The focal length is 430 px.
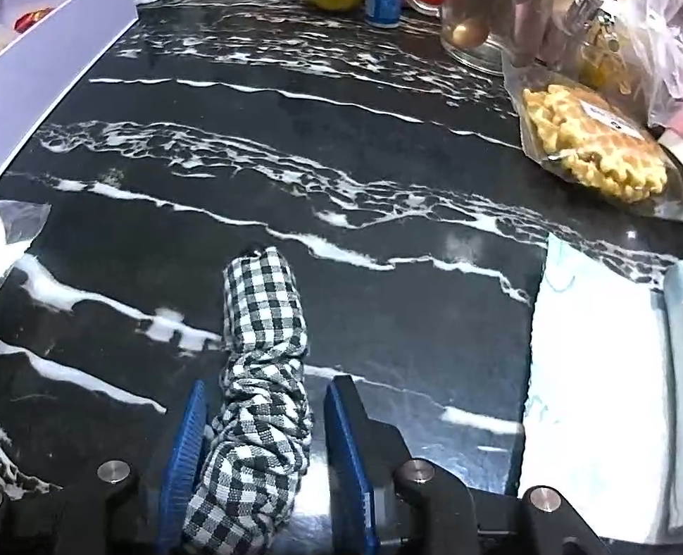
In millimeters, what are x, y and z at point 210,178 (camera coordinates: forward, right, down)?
(183, -57, -44)

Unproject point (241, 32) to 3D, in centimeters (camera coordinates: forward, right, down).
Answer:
(28.1, -6.8, -18.4)

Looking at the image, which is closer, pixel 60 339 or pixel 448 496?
pixel 448 496

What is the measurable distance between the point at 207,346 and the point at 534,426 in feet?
0.37

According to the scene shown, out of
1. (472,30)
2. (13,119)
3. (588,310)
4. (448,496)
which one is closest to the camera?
(448,496)

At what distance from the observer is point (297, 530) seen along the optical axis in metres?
0.11

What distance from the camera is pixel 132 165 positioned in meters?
0.19

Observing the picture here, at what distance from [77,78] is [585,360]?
1.094 ft

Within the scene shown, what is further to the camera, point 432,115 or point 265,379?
point 432,115

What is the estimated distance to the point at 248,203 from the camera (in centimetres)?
17.6

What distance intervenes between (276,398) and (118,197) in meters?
0.13

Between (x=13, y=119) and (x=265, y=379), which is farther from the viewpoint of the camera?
(x=13, y=119)

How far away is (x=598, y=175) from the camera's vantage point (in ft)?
0.61

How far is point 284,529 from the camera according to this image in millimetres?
106

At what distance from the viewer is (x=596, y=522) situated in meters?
0.11

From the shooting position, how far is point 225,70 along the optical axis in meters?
0.24

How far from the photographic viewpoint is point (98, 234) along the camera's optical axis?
160 millimetres

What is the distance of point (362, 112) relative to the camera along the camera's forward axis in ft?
0.73

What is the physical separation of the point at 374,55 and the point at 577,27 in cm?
14.1

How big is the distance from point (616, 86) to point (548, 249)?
0.17 meters

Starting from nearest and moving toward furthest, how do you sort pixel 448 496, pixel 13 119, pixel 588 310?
pixel 448 496 < pixel 588 310 < pixel 13 119

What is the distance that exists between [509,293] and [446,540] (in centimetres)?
11.6

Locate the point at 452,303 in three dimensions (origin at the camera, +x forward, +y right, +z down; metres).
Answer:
(0.155, 0.041, 0.010)
